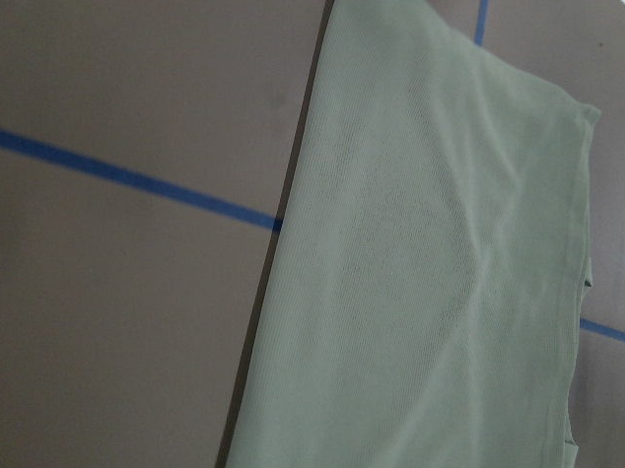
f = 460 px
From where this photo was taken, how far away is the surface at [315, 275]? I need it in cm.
32.4
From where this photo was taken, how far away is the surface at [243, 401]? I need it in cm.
29.1
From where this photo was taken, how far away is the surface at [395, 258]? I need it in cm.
35.9
